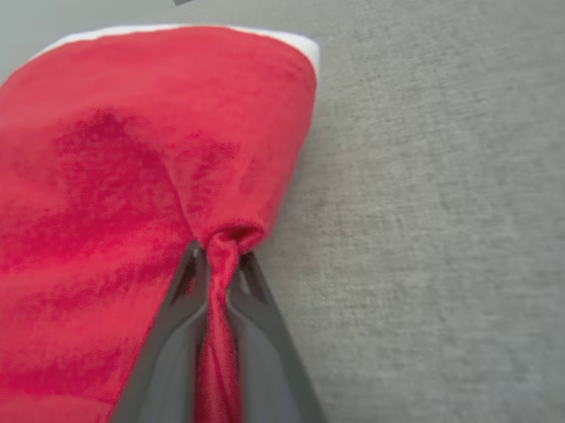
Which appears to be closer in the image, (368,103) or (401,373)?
(401,373)

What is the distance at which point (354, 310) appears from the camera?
0.325 feet

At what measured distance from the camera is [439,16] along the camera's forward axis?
166 millimetres

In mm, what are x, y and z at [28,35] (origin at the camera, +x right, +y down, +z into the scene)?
(-435, -309, 580)

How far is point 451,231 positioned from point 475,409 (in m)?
0.042

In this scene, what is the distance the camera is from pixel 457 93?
0.446ft

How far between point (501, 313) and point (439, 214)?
0.028m

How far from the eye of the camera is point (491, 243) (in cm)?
10.3

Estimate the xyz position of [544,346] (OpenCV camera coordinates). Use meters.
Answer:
(0.053, 0.028, 0.088)

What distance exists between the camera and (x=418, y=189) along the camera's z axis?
11.6cm

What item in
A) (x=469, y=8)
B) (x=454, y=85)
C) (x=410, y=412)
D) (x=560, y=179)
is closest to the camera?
(x=410, y=412)

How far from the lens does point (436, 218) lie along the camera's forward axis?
11.0cm

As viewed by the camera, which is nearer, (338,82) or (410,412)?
(410,412)

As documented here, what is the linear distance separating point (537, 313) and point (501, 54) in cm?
9.3

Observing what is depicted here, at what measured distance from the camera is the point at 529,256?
10.0 cm

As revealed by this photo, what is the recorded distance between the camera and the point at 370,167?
124 millimetres

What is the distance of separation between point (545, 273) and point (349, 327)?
0.045 meters

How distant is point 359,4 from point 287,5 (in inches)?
1.66

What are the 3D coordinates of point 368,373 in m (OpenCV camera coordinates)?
(0.019, 0.037, 0.090)

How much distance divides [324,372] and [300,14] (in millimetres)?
175

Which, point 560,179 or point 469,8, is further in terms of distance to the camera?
point 469,8

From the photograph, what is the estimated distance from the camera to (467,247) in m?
0.104

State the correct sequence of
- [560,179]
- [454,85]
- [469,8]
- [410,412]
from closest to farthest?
[410,412], [560,179], [454,85], [469,8]
